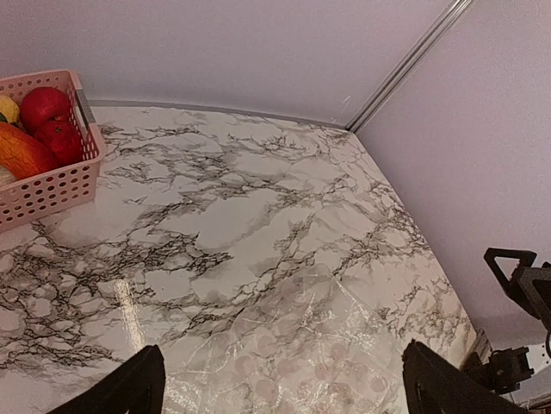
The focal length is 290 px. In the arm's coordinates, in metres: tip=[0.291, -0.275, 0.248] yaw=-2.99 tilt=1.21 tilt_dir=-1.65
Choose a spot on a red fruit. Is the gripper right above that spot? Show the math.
Red fruit: pixel (45, 103)
Where the gripper would land: (170, 396)
Gap right in the image ≈ -0.274 m
Gap up in the image ≈ 0.280 m
Image right, in the arm's axes = (cos(yaw), sin(yaw)) = (cos(-2.99), sin(-2.99)) = (-0.989, -0.151)
Image up, in the arm's axes = (-sin(yaw), cos(yaw)) = (0.151, -0.989)
Move = gap right × image right + gap up × image up = -0.274 × (-0.989, -0.151) + 0.280 × (0.151, -0.989) = (0.313, -0.236) m
Goal = tip + move = (0.291, -0.275) + (0.313, -0.236) = (0.604, -0.511) m
Length of the move = √(0.313² + (-0.236)²) = 0.392 m
Lined up (within 0.02 m)? 0.392 ≥ 0.02, so no
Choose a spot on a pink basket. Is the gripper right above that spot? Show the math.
Pink basket: pixel (39, 196)
Where the gripper would land: (170, 396)
Gap right in the image ≈ -0.201 m
Gap up in the image ≈ 0.155 m
Image right, in the arm's axes = (cos(yaw), sin(yaw)) = (cos(-2.99), sin(-2.99)) = (-0.989, -0.151)
Image up, in the arm's axes = (-sin(yaw), cos(yaw)) = (0.151, -0.989)
Move = gap right × image right + gap up × image up = -0.201 × (-0.989, -0.151) + 0.155 × (0.151, -0.989) = (0.222, -0.123) m
Goal = tip + move = (0.291, -0.275) + (0.222, -0.123) = (0.513, -0.398) m
Length of the move = √(0.222² + (-0.123)²) = 0.254 m
Lined up (within 0.02 m)? 0.254 ≥ 0.02, so no
